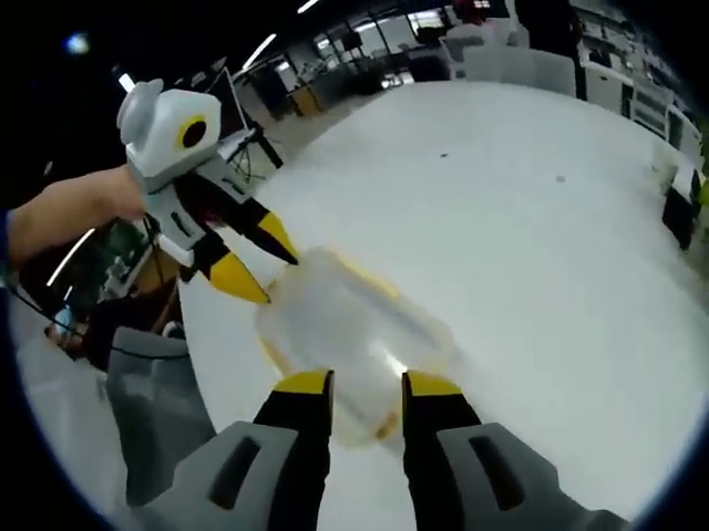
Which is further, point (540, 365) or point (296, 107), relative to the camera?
point (296, 107)

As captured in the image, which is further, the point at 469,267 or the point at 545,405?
the point at 469,267

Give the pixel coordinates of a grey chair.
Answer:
[155,409]

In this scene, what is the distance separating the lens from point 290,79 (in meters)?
3.889

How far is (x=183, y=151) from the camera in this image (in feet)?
0.377

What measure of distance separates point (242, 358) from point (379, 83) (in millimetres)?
5352

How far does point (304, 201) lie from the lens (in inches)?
17.68

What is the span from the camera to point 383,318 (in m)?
0.240

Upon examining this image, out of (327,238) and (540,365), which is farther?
(327,238)

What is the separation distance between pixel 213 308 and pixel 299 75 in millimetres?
5771

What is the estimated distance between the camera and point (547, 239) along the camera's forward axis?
210mm

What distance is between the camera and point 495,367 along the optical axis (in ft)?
0.560

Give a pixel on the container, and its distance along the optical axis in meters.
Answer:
(355,332), 0.243 meters

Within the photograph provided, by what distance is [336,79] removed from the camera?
3768mm

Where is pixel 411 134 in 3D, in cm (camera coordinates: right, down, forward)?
(10.4, -30.1, 45.7)

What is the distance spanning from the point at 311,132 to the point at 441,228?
390.7 cm

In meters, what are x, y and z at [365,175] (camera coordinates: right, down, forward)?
(0.000, -0.177, 0.420)

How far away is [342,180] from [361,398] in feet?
1.253

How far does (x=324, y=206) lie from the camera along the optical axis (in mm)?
408
